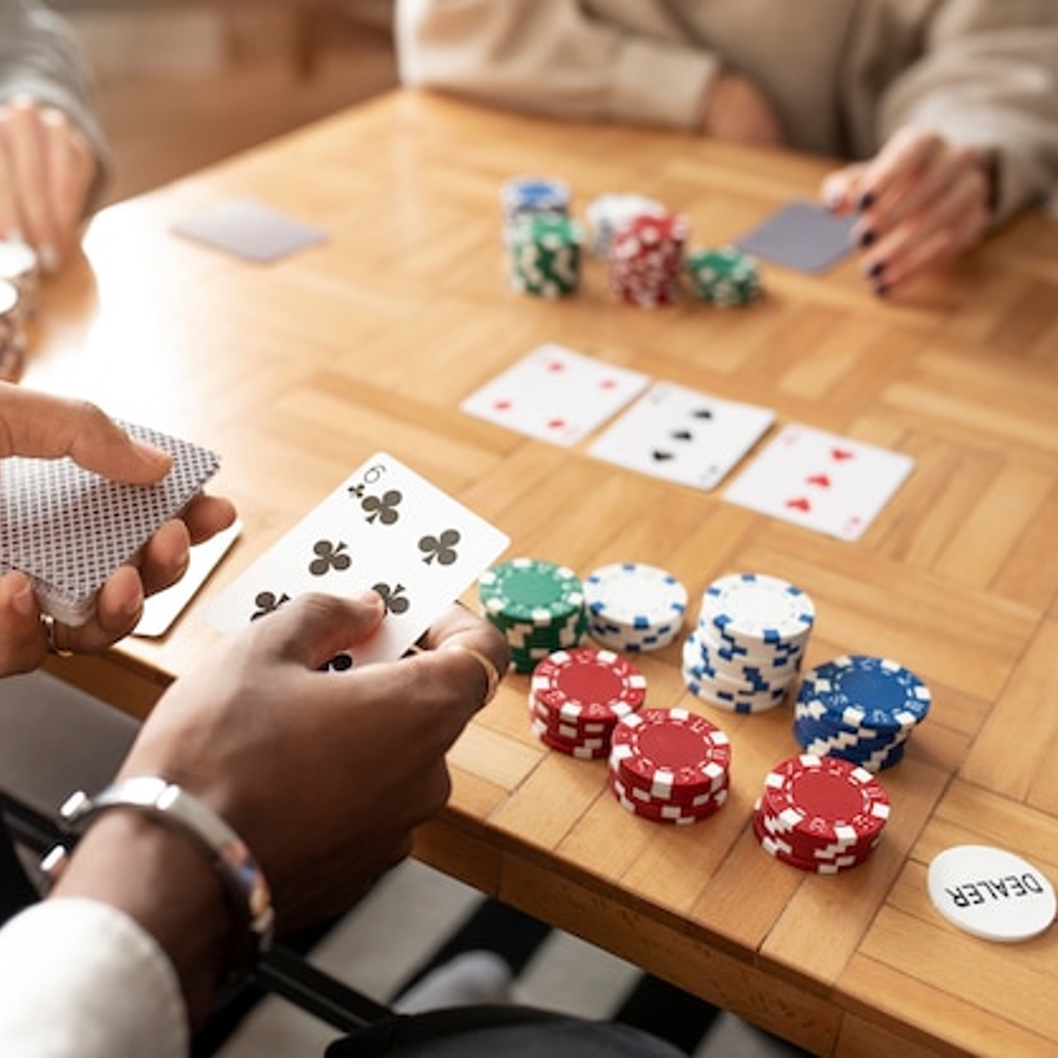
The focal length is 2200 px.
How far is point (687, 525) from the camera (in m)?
0.765
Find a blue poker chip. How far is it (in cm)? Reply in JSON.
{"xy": [866, 692], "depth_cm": 66.3}
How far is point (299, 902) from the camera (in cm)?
59.0
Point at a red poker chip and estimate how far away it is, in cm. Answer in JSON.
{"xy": [672, 753], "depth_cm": 63.9}
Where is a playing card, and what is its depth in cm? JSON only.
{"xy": [59, 522], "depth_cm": 66.6}
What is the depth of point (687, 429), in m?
0.819
